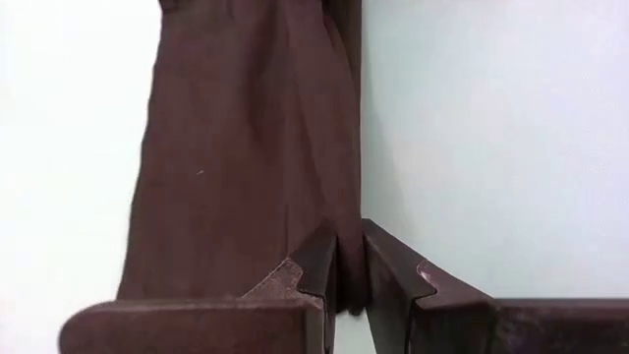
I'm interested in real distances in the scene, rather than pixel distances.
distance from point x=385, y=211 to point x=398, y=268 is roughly 12.9 cm
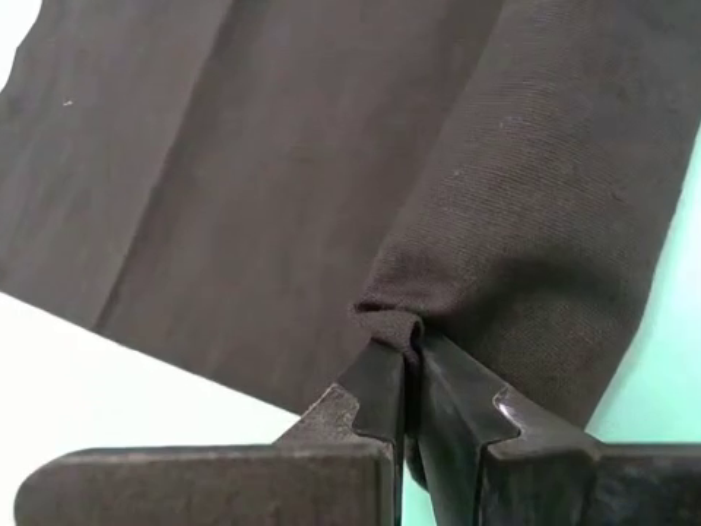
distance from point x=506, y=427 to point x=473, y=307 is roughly 5.9 cm
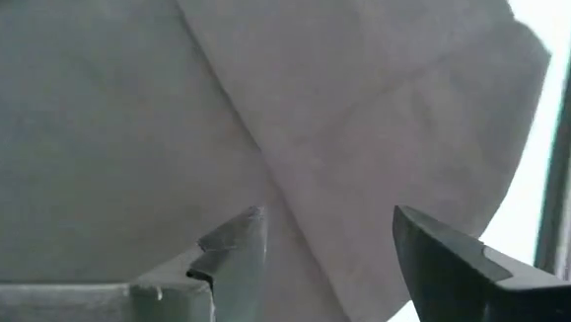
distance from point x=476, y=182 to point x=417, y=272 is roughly 18.0 cm
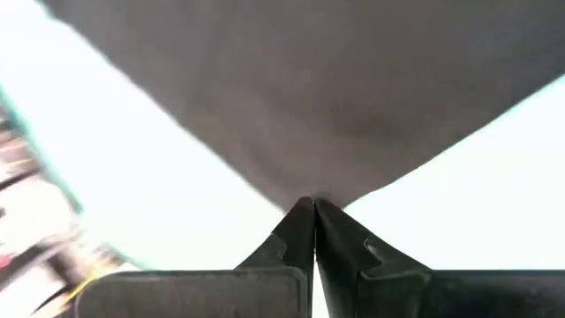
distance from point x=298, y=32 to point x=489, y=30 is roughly 5.8 cm
